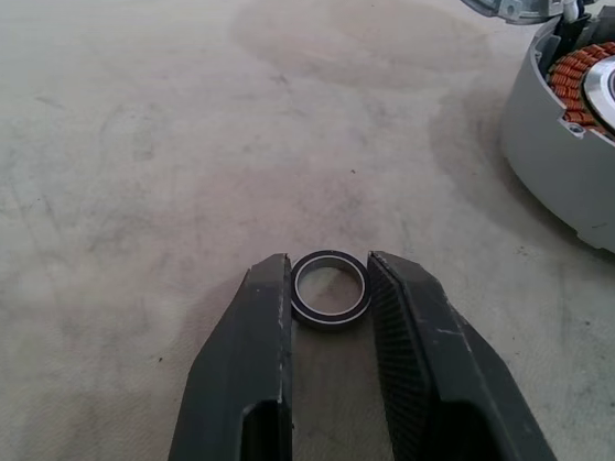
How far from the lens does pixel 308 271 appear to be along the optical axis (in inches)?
4.08

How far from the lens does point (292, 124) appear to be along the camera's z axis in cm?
13.7

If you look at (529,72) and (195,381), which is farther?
(529,72)

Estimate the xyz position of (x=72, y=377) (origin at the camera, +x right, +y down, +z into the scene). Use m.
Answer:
(-0.048, 0.030, 0.085)

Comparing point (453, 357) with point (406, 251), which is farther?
point (406, 251)

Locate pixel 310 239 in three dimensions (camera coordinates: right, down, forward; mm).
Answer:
(1, 2, 109)

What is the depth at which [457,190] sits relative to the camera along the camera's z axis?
0.397 feet

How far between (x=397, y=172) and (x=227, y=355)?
3.12 inches

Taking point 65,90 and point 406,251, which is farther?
point 65,90

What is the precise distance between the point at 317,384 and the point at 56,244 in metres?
0.072

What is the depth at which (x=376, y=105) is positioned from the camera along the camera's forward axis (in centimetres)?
14.5

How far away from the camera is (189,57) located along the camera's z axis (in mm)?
159

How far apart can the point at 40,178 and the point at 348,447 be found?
0.351 ft

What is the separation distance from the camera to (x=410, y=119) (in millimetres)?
140

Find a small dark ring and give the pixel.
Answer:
(331, 292)

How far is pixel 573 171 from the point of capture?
9.5 cm

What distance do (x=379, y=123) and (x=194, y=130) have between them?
59 mm

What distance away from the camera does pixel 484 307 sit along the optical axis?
0.098m
